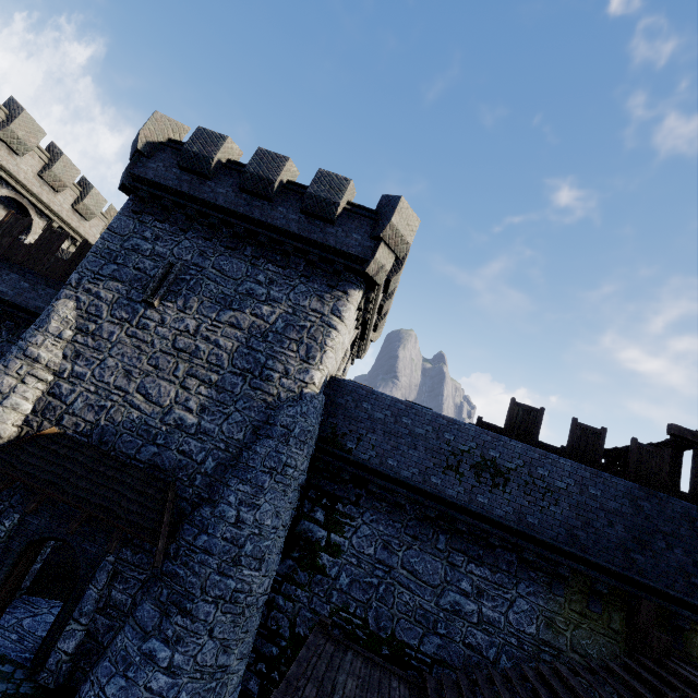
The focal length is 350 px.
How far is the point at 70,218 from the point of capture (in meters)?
21.7

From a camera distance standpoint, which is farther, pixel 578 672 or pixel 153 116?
pixel 153 116

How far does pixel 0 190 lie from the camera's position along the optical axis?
18.0 m

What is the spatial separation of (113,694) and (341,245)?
1356 cm

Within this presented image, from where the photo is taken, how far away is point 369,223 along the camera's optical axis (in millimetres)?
12883

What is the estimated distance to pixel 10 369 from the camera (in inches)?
433

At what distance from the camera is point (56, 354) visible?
1147 centimetres

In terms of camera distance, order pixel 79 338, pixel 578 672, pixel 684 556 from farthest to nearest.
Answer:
pixel 79 338
pixel 684 556
pixel 578 672

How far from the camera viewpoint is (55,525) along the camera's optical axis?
1007cm

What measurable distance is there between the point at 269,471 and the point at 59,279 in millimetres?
13132

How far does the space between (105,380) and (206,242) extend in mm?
5863

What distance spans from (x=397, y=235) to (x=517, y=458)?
340 inches

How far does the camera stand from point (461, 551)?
1102cm

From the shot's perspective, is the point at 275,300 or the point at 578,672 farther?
the point at 275,300

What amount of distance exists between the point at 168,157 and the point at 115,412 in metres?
9.78

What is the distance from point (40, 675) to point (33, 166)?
73.8 ft

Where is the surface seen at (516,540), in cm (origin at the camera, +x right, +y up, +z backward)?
(507, -579, -1056)

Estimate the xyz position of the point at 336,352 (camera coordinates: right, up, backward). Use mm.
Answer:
(-447, -136, -12445)

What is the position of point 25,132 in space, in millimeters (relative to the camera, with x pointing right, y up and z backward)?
(-16085, 10768, -17359)

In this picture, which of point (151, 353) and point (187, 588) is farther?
point (151, 353)

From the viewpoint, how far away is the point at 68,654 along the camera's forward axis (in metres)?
8.98

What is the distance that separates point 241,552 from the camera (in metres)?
9.31

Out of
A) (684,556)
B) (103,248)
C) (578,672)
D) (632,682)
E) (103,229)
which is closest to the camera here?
(632,682)
